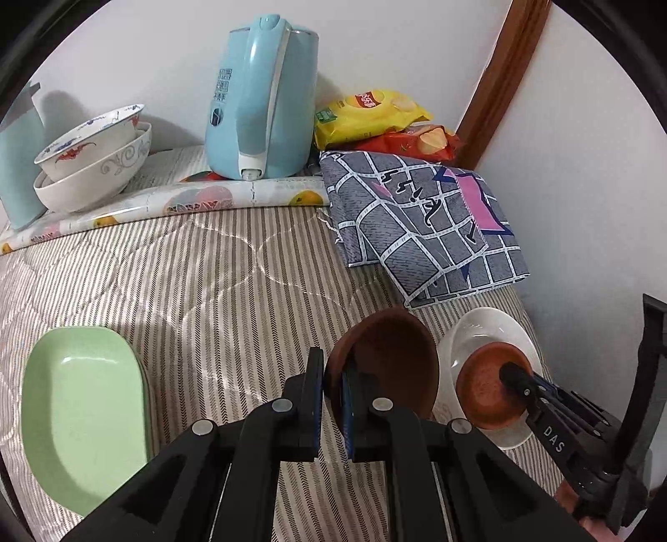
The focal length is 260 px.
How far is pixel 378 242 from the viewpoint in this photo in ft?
0.728

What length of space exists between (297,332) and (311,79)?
0.288 m

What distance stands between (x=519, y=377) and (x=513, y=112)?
1.688 ft

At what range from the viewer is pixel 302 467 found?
15.1 cm

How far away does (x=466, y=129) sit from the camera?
1.378 feet

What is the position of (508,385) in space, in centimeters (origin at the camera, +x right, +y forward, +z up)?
(14.6, 16.1, -7.8)

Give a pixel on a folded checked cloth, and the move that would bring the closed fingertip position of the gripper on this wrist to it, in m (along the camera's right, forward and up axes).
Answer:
(421, 225), offset (0.101, 0.132, 0.105)

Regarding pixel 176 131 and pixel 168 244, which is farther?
pixel 176 131

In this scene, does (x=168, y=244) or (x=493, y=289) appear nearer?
(x=168, y=244)

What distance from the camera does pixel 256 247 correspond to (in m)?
0.249

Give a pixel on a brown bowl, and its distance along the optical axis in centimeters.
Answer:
[396, 355], 13.5 centimeters

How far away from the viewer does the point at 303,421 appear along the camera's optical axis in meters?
0.071

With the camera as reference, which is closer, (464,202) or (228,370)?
(228,370)

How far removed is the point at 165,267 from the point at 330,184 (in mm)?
189

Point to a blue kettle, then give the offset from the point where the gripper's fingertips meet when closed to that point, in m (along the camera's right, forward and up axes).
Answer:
[263,100], offset (-0.056, 0.038, 0.195)

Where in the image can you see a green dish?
(84, 413)

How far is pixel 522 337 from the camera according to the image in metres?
0.190

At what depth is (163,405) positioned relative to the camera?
149mm

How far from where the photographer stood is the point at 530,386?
0.141 m

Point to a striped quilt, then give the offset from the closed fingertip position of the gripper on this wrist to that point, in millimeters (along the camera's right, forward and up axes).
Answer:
[209, 271], offset (-113, 91, 52)

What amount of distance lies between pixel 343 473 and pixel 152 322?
196 mm

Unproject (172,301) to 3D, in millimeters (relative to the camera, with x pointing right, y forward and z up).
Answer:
(-139, 197, -10)
